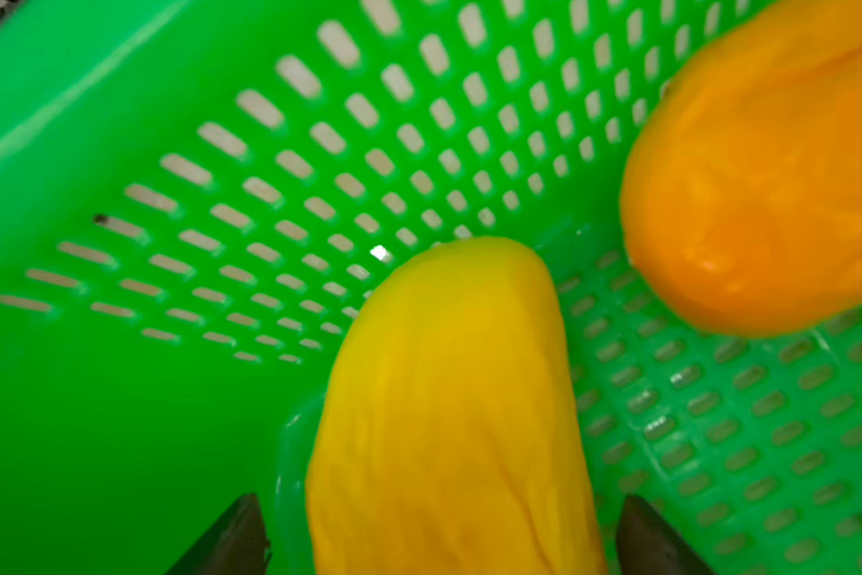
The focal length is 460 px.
Q1. If the gripper kept going straight, would its path pass within 0.78 inches of the yellow mango? Reply YES or NO.
A1. NO.

Q2. In which horizontal direction must the basket at (161, 120) be translated to be centred in the frame?
A2. Right.

Q3. Which way, up or down in the image, would the yellow mango have to slide to end up at the basket at (161, 120)?
A3. Up.

